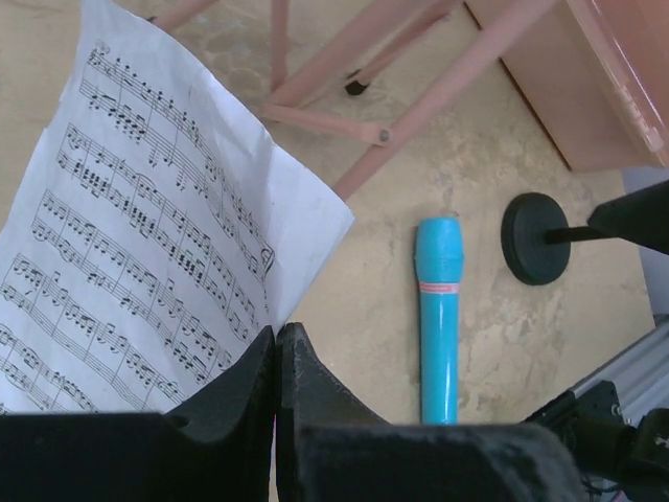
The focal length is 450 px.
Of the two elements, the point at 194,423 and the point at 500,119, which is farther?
the point at 500,119

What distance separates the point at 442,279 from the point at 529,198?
0.623 ft

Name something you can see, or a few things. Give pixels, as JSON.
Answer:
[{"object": "page", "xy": [139, 241]}]

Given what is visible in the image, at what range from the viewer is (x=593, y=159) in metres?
0.555

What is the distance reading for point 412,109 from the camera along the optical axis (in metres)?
0.231

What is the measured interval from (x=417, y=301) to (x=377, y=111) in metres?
0.190

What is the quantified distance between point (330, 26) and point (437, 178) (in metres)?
0.182

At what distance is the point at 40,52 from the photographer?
0.962 feet

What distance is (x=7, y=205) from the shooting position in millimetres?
277

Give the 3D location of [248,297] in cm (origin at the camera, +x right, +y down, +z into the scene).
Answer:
(-2.9, 1.6, 15.1)

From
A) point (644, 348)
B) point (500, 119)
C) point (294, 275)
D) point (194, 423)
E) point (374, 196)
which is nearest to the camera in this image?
point (194, 423)

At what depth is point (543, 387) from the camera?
53.8 centimetres

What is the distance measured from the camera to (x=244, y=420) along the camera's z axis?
7.6cm

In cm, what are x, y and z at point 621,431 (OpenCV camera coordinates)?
(30.4, 19.2, 49.0)

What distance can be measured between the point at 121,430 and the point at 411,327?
1.386 ft

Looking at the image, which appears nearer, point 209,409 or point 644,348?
point 209,409

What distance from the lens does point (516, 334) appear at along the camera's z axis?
20.49 inches

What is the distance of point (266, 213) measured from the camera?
0.442 feet
